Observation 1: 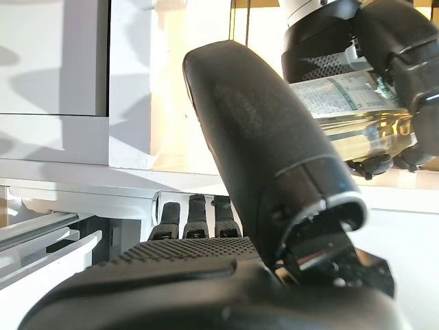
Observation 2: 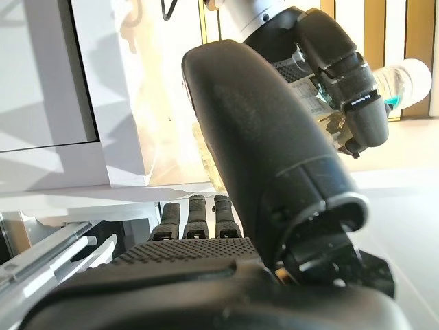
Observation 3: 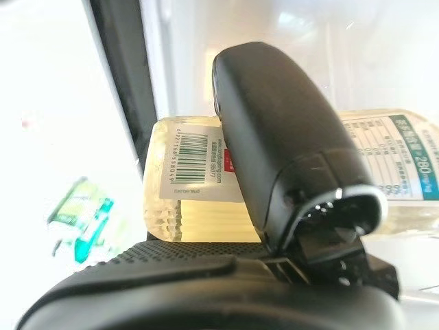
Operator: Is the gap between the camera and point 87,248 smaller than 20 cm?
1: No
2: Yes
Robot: 1: No
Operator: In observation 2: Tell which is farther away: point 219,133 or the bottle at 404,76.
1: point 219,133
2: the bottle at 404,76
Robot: 2: the bottle at 404,76
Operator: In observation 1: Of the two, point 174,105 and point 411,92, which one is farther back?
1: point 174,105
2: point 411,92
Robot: 1: point 174,105
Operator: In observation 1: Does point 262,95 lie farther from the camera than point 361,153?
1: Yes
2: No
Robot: 2: No
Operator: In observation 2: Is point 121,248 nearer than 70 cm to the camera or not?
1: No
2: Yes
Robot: 2: Yes
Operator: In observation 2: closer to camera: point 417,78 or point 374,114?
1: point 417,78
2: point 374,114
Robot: 2: point 374,114
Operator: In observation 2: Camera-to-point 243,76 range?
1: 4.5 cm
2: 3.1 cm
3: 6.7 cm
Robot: 3: 6.7 cm
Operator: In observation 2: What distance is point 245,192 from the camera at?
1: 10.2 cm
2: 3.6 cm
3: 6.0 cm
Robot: 3: 6.0 cm
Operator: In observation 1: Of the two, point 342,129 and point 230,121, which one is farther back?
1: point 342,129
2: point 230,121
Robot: 1: point 342,129
